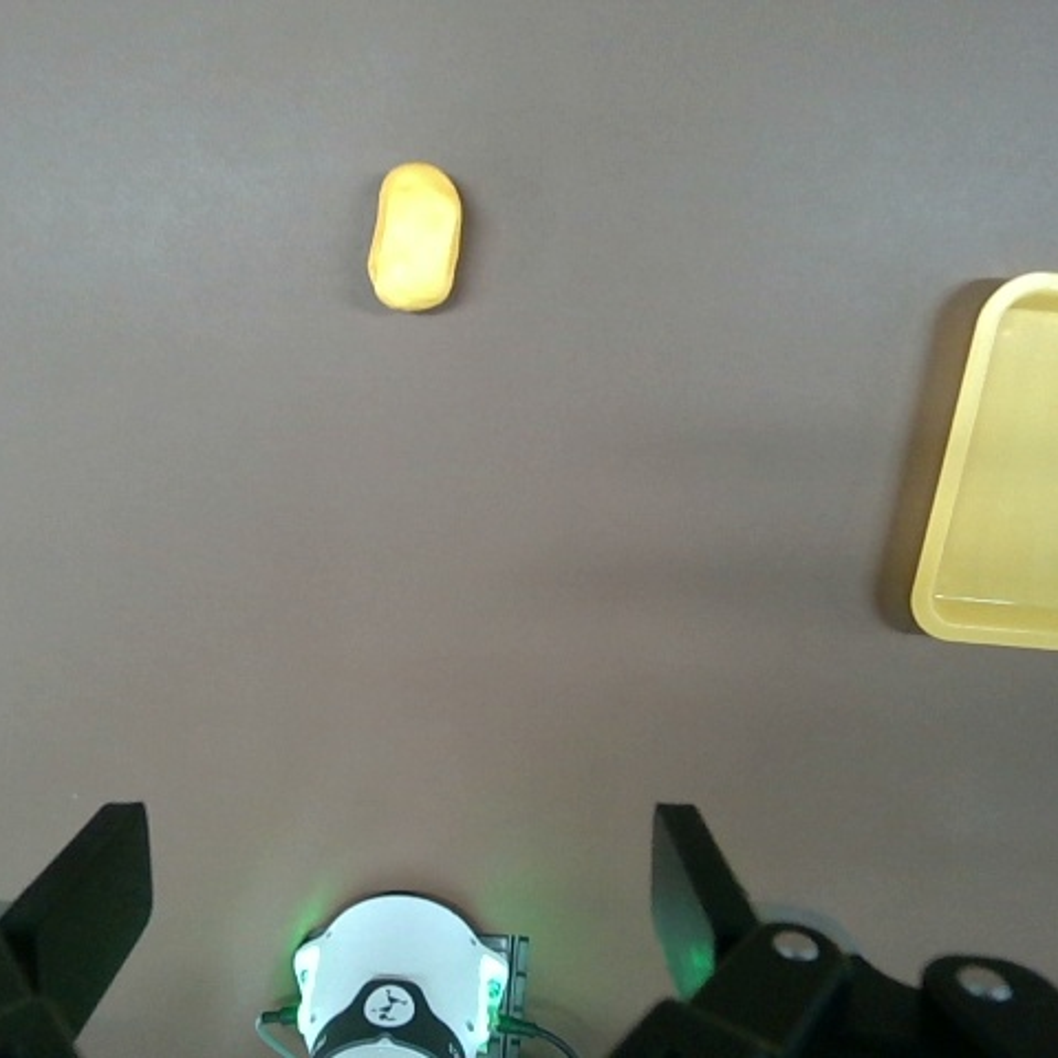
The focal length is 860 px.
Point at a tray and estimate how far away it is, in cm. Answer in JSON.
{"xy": [1039, 538], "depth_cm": 62.0}
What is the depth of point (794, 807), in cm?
68.6
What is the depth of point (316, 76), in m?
0.567
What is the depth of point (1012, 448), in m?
0.603
